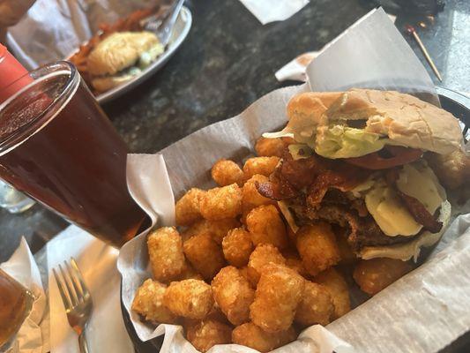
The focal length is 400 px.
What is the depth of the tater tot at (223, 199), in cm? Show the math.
Opposite edges: (200, 202), (241, 202)
True span ≈ 2.9 cm
Span in the image = 241 - 200 = 41 px
Depth = focal length * true span / span in the image = 400 * 2.9 / 41 = 28.3 cm
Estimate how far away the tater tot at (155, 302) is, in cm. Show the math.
Opposite edges: (152, 279), (152, 323)
True span ≈ 2.8 cm
Span in the image = 323 - 279 = 44 px
Depth = focal length * true span / span in the image = 400 * 2.8 / 44 = 25.5 cm
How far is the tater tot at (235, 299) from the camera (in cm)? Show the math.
Opposite edges: (217, 274), (249, 319)
True span ≈ 3.3 cm
Span in the image = sqrt((249 - 217)^2 + (319 - 274)^2) = 55 px
Depth = focal length * true span / span in the image = 400 * 3.3 / 55 = 24.0 cm
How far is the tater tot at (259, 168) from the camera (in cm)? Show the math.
Opposite edges: (242, 167), (277, 165)
True span ≈ 2.5 cm
Span in the image = sqrt((277 - 242)^2 + (167 - 165)^2) = 35 px
Depth = focal length * true span / span in the image = 400 * 2.5 / 35 = 28.6 cm
